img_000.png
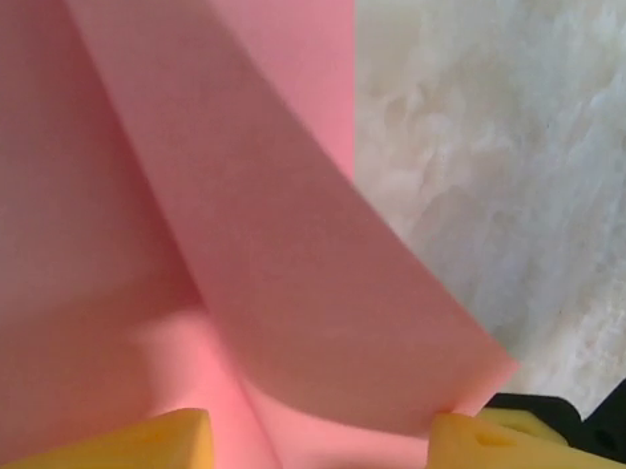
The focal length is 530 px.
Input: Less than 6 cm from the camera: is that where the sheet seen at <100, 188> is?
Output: nope
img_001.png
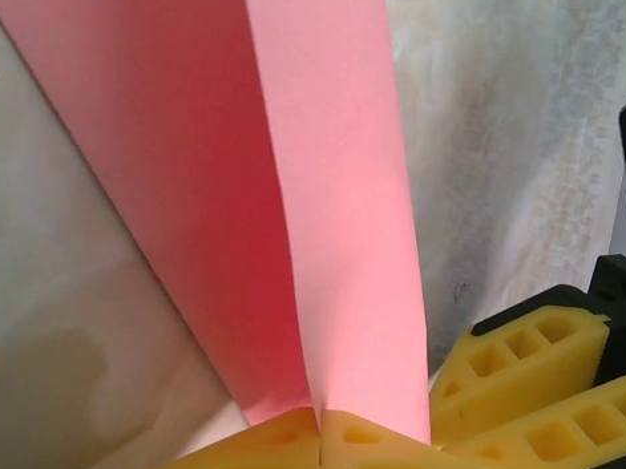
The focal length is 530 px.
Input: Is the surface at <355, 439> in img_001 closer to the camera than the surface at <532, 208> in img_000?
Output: yep
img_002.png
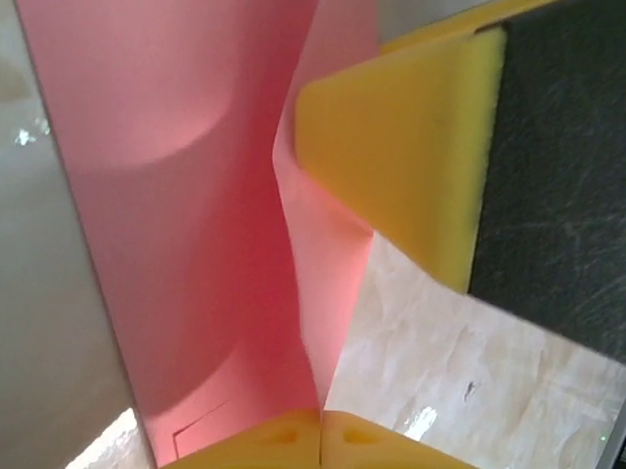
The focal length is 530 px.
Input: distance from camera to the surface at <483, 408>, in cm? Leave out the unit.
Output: 21.3
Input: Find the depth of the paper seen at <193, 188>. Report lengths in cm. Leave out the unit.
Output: 10.0
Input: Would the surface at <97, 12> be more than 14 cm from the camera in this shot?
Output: nope
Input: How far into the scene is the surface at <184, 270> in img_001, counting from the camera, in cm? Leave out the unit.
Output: 7.9
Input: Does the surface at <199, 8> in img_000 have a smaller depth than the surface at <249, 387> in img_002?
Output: yep
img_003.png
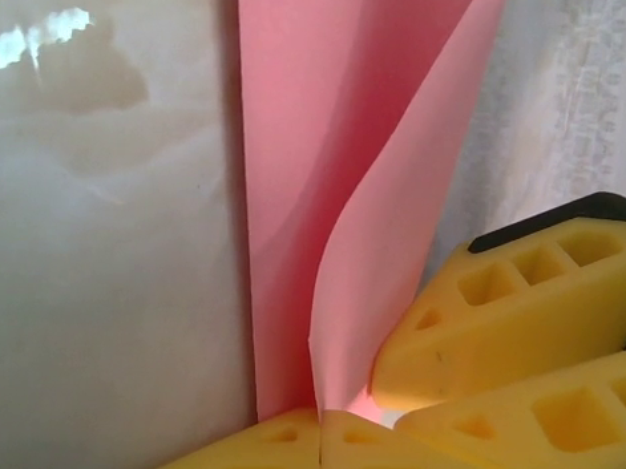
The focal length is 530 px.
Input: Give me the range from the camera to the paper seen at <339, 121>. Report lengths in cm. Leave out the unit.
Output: 9.0
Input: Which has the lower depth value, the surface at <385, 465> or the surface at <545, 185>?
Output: surface at <385, 465>
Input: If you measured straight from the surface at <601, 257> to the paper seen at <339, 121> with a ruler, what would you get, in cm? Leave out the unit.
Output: 5.6
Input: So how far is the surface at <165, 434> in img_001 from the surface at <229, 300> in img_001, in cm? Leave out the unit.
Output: 2.6
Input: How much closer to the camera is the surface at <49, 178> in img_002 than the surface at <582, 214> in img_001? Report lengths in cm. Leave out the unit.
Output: 30.4
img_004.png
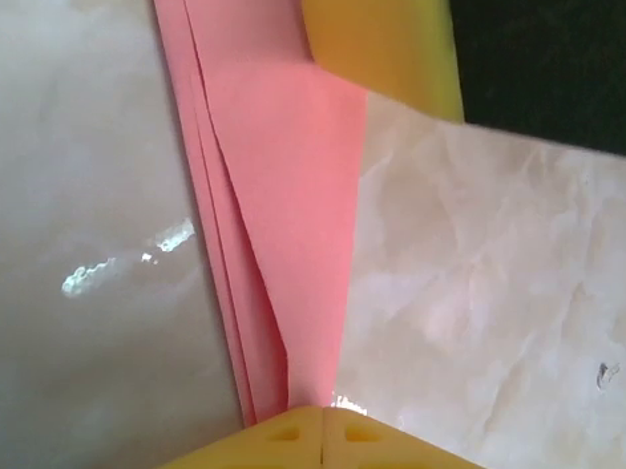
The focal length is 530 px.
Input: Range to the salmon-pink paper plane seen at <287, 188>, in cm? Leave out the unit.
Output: 9.7
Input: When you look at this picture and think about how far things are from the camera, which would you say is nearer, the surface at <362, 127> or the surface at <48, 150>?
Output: surface at <48, 150>
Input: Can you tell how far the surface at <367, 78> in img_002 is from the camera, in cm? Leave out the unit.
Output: 8.3
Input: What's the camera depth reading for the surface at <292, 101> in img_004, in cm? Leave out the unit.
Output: 9.8
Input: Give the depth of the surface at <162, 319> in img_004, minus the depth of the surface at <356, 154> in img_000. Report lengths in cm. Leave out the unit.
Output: -4.0
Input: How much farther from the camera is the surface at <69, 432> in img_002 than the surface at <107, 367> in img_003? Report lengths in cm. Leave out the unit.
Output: 2.5
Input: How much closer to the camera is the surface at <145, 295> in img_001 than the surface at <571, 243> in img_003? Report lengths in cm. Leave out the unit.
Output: 2.2
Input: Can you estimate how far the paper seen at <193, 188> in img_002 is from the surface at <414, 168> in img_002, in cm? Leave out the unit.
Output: 4.4
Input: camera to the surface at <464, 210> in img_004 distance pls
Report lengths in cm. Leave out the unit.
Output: 12.5
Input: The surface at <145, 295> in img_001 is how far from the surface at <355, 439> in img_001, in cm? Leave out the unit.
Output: 3.9
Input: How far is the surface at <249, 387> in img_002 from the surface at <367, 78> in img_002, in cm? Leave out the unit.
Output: 7.1
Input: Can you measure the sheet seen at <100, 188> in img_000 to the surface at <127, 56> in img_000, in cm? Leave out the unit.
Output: 2.0
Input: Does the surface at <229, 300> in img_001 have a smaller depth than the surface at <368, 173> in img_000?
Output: yep
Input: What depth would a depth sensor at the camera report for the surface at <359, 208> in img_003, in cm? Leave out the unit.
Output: 9.1
